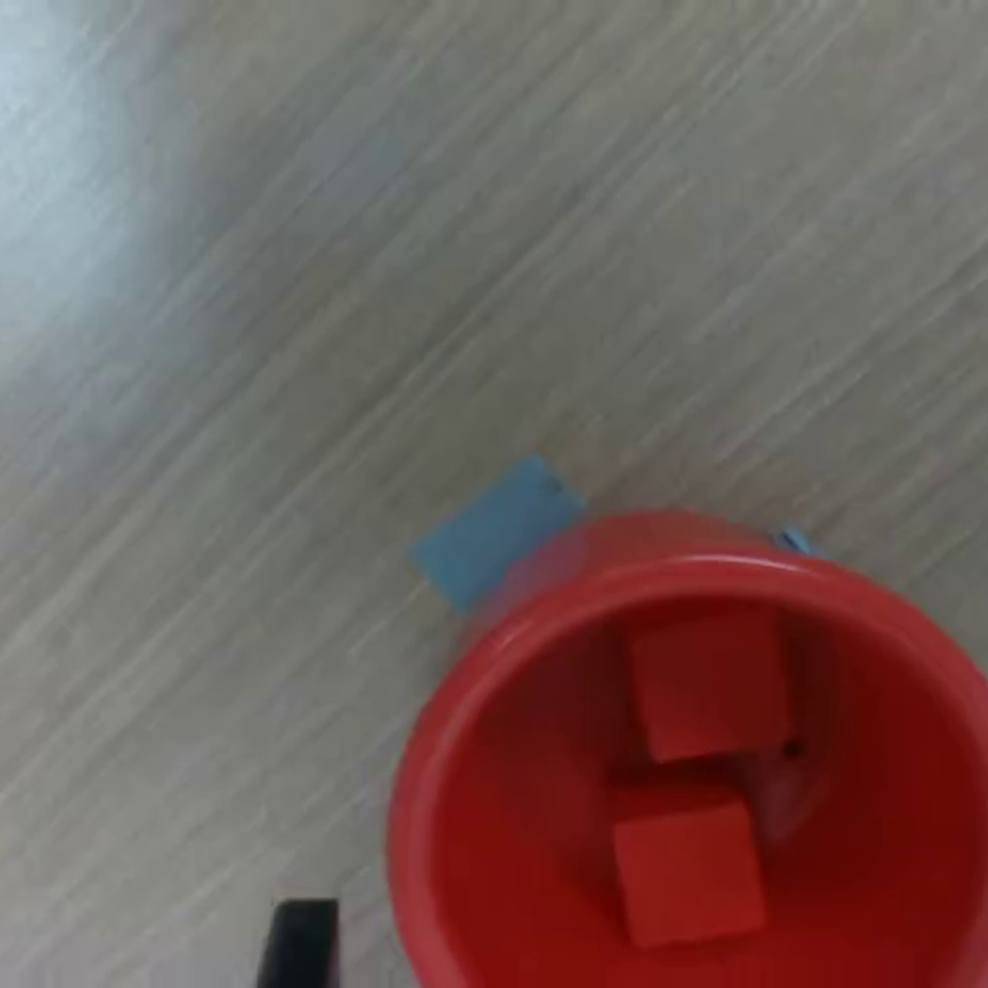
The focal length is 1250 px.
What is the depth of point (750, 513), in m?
0.25
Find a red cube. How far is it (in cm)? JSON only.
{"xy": [682, 834], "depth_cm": 23.1}
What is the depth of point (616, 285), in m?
0.24
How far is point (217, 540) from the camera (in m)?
0.26
